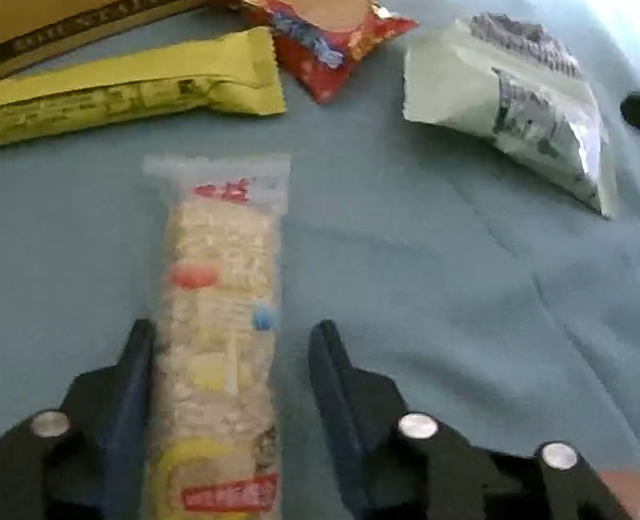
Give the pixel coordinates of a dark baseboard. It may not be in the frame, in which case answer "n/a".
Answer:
n/a
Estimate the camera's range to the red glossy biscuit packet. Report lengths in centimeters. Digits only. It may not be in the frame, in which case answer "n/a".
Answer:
16.7
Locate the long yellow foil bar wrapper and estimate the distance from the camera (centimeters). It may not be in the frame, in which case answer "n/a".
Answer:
[105, 100], 14.2 centimetres
